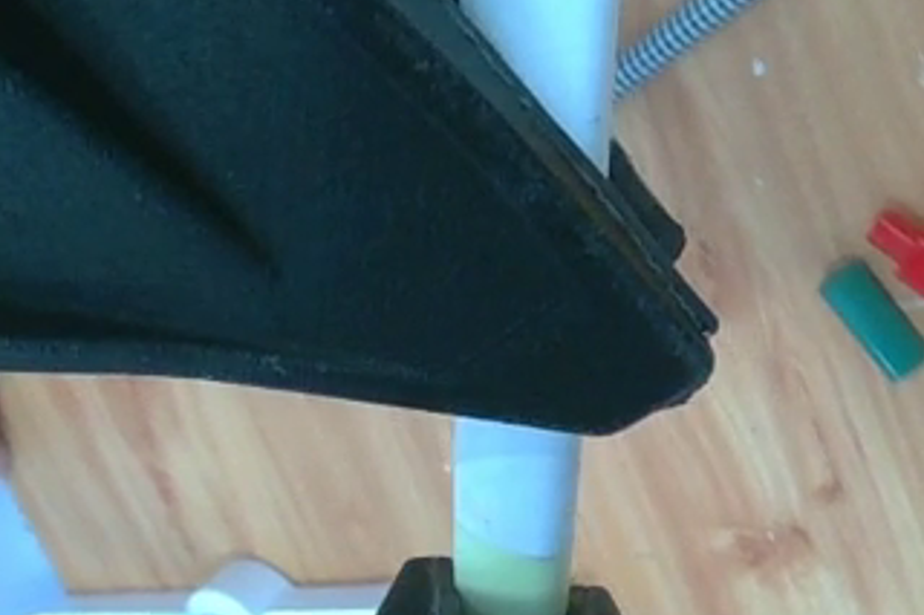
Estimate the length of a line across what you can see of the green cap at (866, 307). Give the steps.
True size ≈ 3.1 cm
Edge pixels: (836, 268), (913, 369)
Size in the image = √((913 - 836)² + (369 - 268)²) = 127 px
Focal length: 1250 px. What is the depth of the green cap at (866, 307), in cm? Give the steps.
Distance from the camera = focal length × true size / size in the image = 1250 × 3.1 / 127 = 30.5 cm
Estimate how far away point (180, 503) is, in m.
0.543
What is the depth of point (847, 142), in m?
0.294
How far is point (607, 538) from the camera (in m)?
0.402
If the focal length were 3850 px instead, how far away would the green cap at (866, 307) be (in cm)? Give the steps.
Distance from the camera = focal length × true size / size in the image = 3850 × 3.1 / 127 = 94.0 cm
